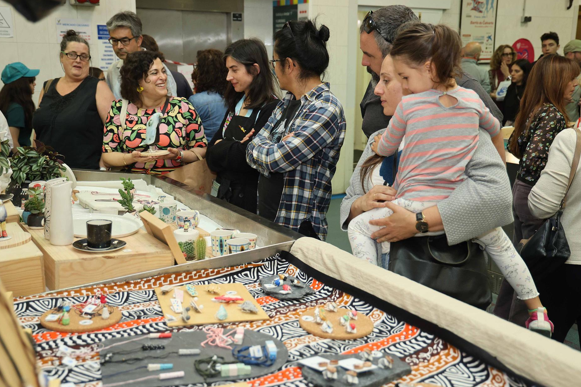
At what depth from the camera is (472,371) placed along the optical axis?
1.19 metres

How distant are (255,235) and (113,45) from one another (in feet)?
9.35

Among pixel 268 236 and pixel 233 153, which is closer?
pixel 268 236

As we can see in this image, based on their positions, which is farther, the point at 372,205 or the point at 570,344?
the point at 570,344

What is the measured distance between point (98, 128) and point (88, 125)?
3.1 inches

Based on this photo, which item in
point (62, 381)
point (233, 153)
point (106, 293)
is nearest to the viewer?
point (62, 381)

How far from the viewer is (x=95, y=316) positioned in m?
1.42

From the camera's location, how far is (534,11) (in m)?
9.03

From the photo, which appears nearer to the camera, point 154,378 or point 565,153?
point 154,378

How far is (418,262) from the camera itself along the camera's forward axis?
5.98ft

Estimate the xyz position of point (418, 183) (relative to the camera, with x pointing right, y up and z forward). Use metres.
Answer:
(0.43, 0.03, 1.88)

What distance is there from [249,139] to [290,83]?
450mm

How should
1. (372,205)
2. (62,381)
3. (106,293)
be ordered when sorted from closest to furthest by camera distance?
(62,381) → (106,293) → (372,205)

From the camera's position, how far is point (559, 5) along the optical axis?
9.23 m

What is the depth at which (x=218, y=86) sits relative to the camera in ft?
12.8

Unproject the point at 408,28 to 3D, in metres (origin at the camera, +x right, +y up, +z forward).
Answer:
(0.39, 0.55, 1.85)

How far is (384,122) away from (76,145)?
2.16m

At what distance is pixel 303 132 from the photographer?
239 cm

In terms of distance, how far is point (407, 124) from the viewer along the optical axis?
1851 millimetres

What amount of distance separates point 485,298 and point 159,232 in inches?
43.4

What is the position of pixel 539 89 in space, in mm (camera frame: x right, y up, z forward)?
(1504, 628, 3348)

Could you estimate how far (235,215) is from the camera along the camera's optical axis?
2295 millimetres

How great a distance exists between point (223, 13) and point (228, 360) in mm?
6199
